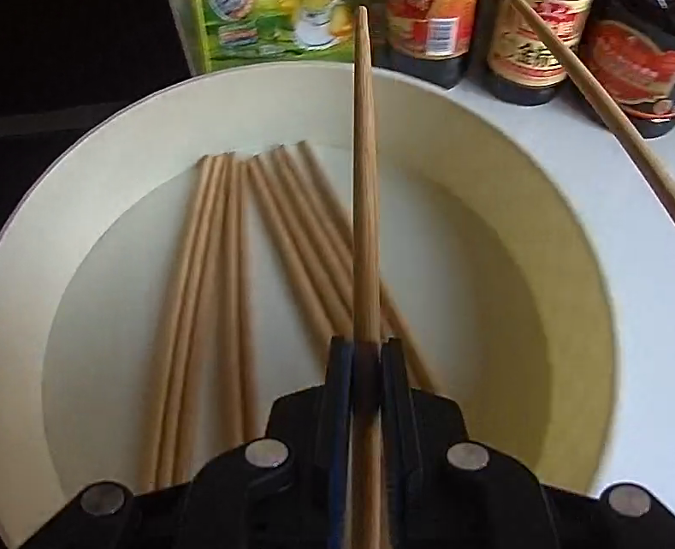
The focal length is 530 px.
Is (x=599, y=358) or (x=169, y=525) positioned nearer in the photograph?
(x=169, y=525)

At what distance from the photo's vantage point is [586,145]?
332 mm

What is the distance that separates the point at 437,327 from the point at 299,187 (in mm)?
110

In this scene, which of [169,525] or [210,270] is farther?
[210,270]

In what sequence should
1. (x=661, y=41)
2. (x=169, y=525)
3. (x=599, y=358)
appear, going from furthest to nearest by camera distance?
1. (x=661, y=41)
2. (x=599, y=358)
3. (x=169, y=525)

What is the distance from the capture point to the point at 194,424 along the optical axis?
0.759 ft

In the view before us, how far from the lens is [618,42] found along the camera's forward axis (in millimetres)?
280

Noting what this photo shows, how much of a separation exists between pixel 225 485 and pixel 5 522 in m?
0.159

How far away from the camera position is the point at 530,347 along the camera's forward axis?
0.799 feet

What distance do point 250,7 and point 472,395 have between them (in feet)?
0.950

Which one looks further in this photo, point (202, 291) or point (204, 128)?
point (204, 128)

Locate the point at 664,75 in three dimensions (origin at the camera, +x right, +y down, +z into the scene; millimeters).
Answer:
(215, -126, 277)

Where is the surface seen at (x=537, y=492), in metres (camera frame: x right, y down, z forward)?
(0.029, 0.033, 0.070)

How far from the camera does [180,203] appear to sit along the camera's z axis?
11.49 inches

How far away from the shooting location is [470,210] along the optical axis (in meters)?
0.281

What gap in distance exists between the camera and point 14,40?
29.8cm

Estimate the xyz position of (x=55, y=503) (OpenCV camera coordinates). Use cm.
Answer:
(-13.3, 11.1, 20.5)

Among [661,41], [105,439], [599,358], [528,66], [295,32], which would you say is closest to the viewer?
[599,358]

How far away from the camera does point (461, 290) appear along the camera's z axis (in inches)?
10.25

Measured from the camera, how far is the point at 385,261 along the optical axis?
0.270 metres

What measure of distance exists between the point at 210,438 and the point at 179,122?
6.64 inches

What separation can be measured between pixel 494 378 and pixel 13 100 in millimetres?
402

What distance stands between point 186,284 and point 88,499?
201 millimetres
